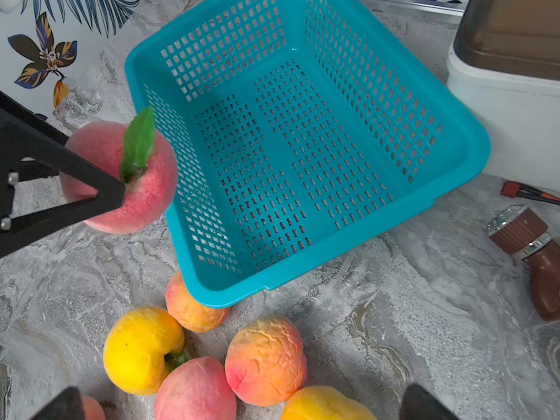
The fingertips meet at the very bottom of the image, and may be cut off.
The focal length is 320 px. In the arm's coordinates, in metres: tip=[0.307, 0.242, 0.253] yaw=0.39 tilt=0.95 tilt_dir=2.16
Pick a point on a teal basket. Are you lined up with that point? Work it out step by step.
Teal basket: at (322, 139)
Spot straight below the gripper: (308, 397)
Gap right in the picture: about 0.033 m
Gap up in the picture: about 0.271 m
Picture right, in the arm's axes = (cos(yaw), sin(yaw)) = (cos(0.39), sin(0.39)) = (0.925, 0.380)
Picture up, in the arm's axes = (-sin(yaw), cos(yaw)) = (-0.380, 0.925)
Move = gap right * picture right + gap up * picture up = 0.033 * (0.925, 0.380) + 0.271 * (-0.380, 0.925) = (-0.072, 0.263) m
Target = tip + move = (0.307, 0.242) + (-0.072, 0.263) = (0.235, 0.505) m
Length of the move = sqrt((-0.072)^2 + 0.263^2) = 0.273 m
Lined up (within 0.02 m)? 0.273 >= 0.02, so no
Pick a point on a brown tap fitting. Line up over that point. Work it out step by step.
Brown tap fitting: at (516, 229)
Spot straight below the gripper: (308, 397)
Gap right in the picture: about 0.184 m
Gap up in the picture: about 0.121 m
Picture right, in the arm's axes = (cos(yaw), sin(yaw)) = (cos(0.39), sin(0.39)) = (0.925, 0.380)
Picture up, in the arm's axes = (-sin(yaw), cos(yaw)) = (-0.380, 0.925)
Move = gap right * picture right + gap up * picture up = 0.184 * (0.925, 0.380) + 0.121 * (-0.380, 0.925) = (0.124, 0.182) m
Target = tip + move = (0.307, 0.242) + (0.124, 0.182) = (0.431, 0.424) m
Length of the move = sqrt(0.124^2 + 0.182^2) = 0.220 m
Lined up before the move (within 0.02 m)? 0.220 >= 0.02, so no
